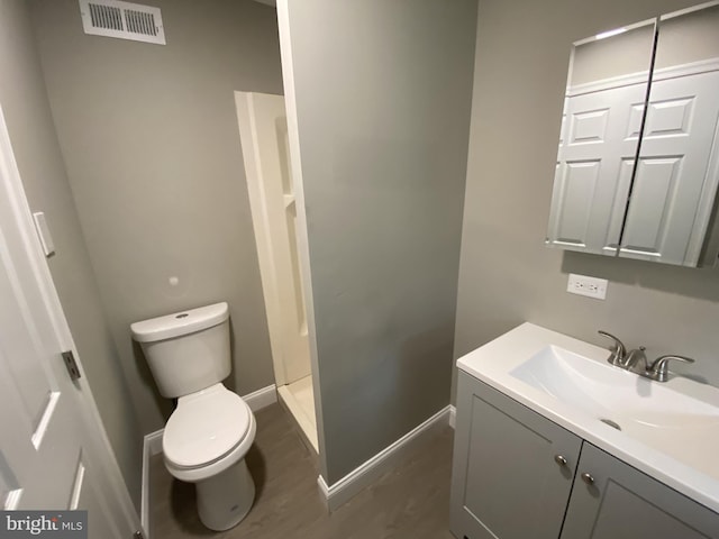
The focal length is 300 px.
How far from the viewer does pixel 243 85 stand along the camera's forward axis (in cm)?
161

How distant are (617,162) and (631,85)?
9.0 inches

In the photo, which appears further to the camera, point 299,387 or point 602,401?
point 299,387

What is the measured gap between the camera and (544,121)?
1.20m

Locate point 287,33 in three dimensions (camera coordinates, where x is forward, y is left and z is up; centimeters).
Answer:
(90, 21, 70)

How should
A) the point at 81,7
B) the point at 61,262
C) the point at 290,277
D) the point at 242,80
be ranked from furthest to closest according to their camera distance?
1. the point at 290,277
2. the point at 242,80
3. the point at 81,7
4. the point at 61,262

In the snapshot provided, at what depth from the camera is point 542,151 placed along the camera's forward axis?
1229 mm

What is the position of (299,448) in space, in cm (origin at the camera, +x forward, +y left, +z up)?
(178, 35, -105)

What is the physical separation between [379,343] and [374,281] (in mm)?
303

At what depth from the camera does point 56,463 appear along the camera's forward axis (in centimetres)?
72

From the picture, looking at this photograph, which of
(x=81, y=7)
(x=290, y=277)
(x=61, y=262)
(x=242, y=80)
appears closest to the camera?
(x=61, y=262)

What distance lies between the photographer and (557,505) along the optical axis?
0.92 m

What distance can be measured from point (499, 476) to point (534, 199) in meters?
1.08

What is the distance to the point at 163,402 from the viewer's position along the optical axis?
1754 mm

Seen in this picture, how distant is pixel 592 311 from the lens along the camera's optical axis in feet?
3.93

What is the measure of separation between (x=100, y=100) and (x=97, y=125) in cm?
10

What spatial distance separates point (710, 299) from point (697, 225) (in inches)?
9.2

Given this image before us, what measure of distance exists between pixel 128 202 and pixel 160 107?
18.6 inches

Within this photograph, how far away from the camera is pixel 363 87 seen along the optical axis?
1076 mm

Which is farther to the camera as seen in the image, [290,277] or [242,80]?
[290,277]

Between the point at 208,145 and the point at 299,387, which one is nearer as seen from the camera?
the point at 208,145

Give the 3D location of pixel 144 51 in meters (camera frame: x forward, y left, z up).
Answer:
(1.35, 0.96, 0.97)

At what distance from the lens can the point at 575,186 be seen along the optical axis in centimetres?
114
